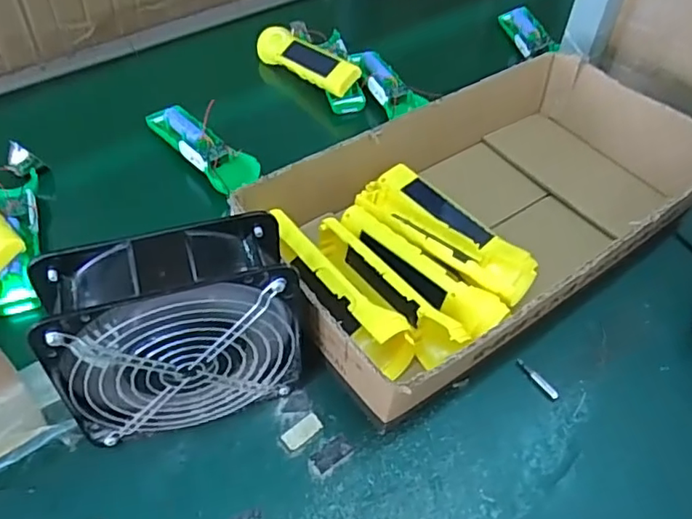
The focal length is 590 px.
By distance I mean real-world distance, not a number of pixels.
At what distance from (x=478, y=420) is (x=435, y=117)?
30.0 centimetres

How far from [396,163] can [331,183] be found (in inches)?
2.96

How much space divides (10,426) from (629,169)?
636 millimetres

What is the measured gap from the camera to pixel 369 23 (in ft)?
3.64

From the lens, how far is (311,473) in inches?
16.17

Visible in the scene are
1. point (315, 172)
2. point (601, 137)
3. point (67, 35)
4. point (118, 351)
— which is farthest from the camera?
point (67, 35)

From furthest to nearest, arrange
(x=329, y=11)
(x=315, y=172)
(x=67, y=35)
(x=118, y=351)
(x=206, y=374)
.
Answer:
(x=329, y=11) > (x=67, y=35) > (x=315, y=172) > (x=206, y=374) > (x=118, y=351)

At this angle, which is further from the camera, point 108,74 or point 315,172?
point 108,74

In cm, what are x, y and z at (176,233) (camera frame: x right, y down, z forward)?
(-10.3, -1.6, 35.5)

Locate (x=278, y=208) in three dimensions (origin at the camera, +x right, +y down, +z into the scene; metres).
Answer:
(-0.058, -0.045, 0.510)

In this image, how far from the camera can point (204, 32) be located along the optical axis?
2.737ft

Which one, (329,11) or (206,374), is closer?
(206,374)

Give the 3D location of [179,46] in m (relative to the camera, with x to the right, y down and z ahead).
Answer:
(-0.234, -0.300, 0.829)

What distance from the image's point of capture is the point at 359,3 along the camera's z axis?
1074mm

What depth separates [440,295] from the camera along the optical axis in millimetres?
465

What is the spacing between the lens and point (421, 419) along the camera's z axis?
44.4 centimetres

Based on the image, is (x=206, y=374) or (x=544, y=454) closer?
(x=206, y=374)

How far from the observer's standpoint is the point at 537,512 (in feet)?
1.32

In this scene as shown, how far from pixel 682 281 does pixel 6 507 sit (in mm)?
581

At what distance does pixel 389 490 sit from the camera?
40.7 centimetres

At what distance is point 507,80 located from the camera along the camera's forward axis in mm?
636

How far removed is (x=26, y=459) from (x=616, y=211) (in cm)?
63.0

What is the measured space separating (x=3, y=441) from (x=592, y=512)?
0.41 m
